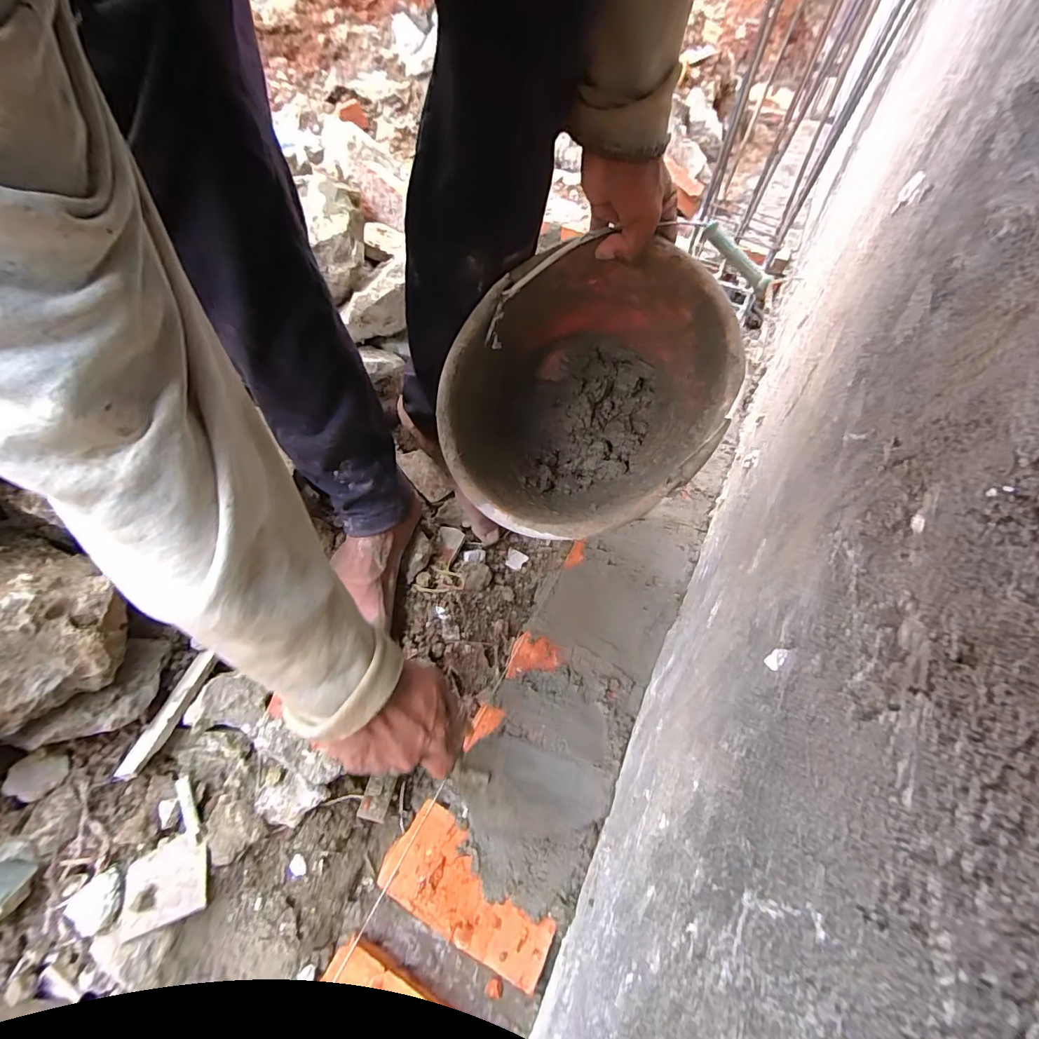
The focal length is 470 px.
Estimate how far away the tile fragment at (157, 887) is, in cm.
36.1
